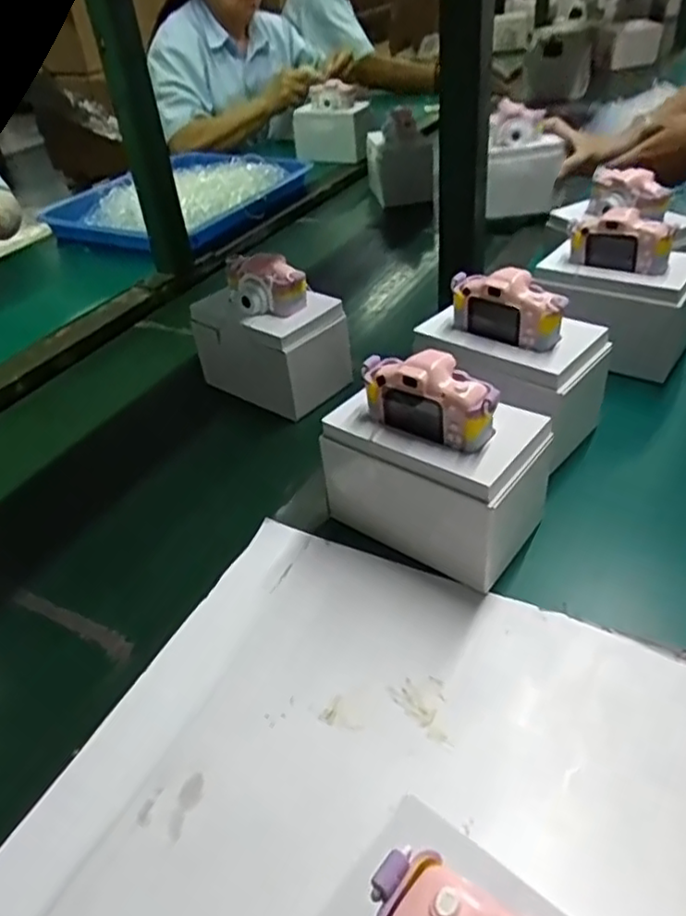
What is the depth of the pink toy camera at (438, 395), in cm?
45.4
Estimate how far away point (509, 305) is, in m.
0.523
